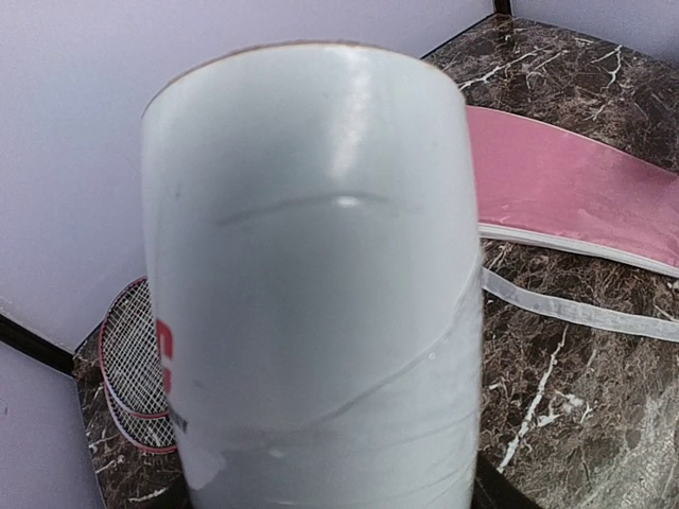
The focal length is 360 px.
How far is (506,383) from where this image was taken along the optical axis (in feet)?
0.892

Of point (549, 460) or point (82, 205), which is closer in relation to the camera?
point (549, 460)

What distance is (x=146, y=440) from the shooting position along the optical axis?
1.190 feet

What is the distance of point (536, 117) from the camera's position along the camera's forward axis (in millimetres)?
424

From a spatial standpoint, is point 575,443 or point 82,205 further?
point 82,205

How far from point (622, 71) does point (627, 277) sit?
1.326 feet

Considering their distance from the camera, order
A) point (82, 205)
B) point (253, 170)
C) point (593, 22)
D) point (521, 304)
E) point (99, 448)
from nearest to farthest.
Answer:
point (253, 170) < point (521, 304) < point (99, 448) < point (82, 205) < point (593, 22)

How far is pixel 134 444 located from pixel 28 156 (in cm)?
40.5

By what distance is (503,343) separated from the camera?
0.960 ft

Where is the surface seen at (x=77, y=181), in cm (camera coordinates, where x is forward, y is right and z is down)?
(42.7, -36.1, -10.6)

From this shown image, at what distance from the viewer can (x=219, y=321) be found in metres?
0.050

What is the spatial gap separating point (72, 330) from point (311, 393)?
0.672 metres

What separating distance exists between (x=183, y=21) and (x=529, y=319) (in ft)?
1.793

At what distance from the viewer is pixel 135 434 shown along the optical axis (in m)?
0.373

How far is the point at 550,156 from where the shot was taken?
1.230ft

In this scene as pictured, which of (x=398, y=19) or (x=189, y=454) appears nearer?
(x=189, y=454)

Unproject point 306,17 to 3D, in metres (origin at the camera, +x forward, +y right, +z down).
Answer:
(0.488, -0.038, -0.375)

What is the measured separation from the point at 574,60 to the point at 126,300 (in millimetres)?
845

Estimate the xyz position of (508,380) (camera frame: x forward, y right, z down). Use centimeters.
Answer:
(27.3, 15.2, 10.6)

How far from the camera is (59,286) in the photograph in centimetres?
48.0

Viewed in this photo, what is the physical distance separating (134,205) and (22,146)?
19.8 cm

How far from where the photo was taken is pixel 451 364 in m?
0.056

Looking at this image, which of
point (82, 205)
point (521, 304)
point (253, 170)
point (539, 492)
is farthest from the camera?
point (82, 205)
